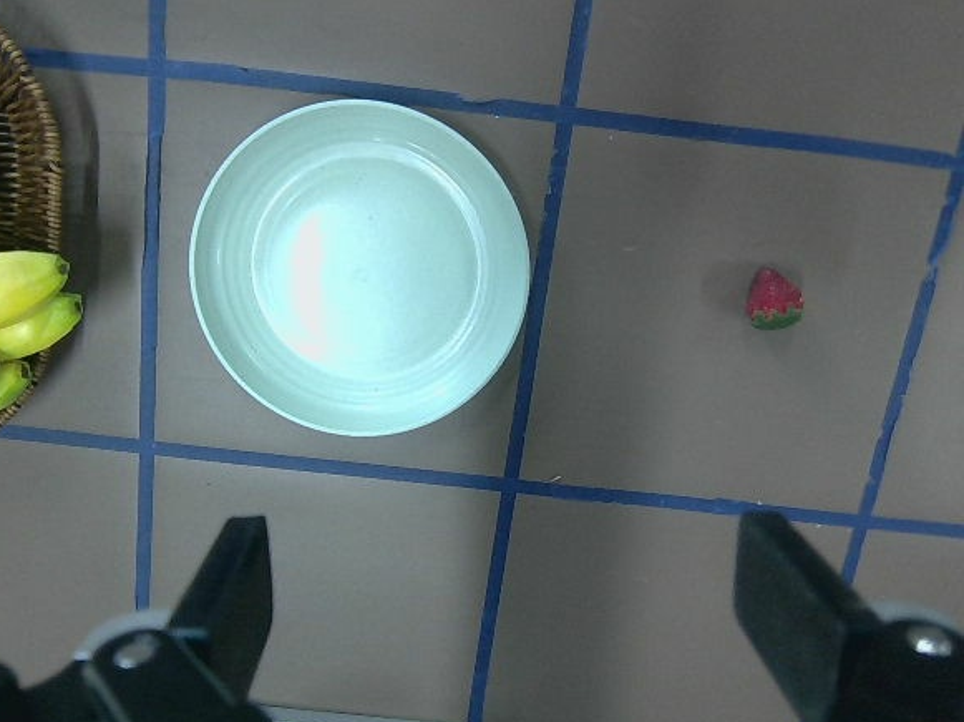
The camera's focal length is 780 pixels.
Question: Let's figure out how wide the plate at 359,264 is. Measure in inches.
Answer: 7.8 inches.

